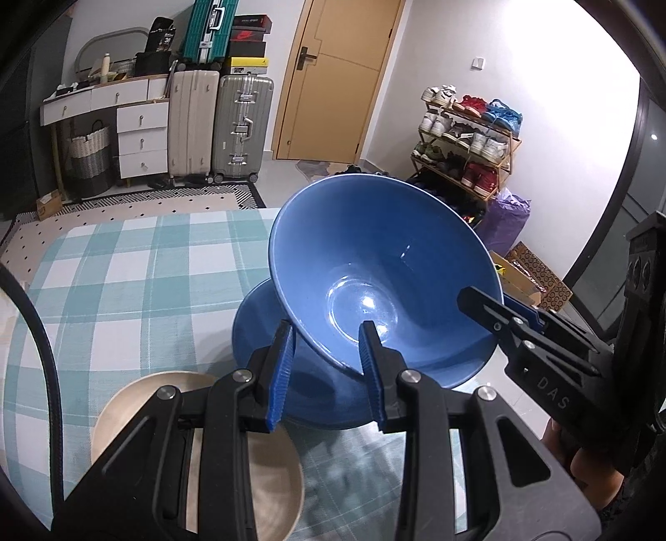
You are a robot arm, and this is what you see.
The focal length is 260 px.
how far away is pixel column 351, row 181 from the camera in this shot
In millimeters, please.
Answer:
228
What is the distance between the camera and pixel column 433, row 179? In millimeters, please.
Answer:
2168
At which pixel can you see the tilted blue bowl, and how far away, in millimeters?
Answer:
column 375, row 266, 251 mm
